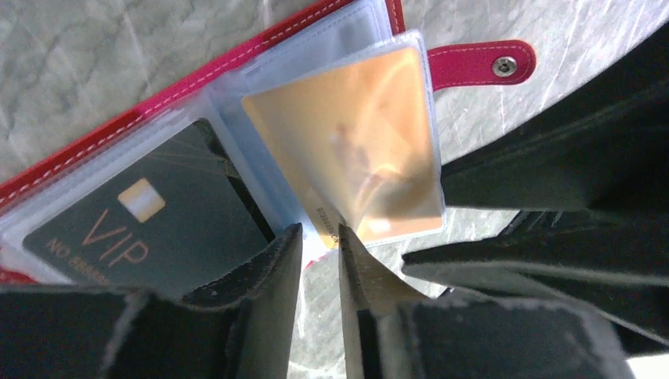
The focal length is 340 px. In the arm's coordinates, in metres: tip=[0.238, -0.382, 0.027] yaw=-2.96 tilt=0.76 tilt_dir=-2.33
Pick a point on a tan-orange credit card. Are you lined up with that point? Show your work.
Tan-orange credit card: at (342, 121)
Spot straight below the gripper: (319, 231)
Gap right in the image: about -0.004 m
Gap up in the image: about 0.054 m
Image right, in the arm's axes = (cos(yaw), sin(yaw)) = (cos(-2.96), sin(-2.96)) = (-0.984, -0.181)
Image up, in the arm's axes = (-sin(yaw), cos(yaw)) = (0.181, -0.984)
Move = gap right * image right + gap up * image up = -0.004 * (-0.984, -0.181) + 0.054 * (0.181, -0.984) = (0.014, -0.052) m
New position = tip + move = (0.238, -0.382) + (0.014, -0.052) = (0.252, -0.434) m
Length of the move = sqrt(0.014^2 + (-0.052)^2) = 0.054 m
Lined up (within 0.02 m)? 0.054 >= 0.02, so no
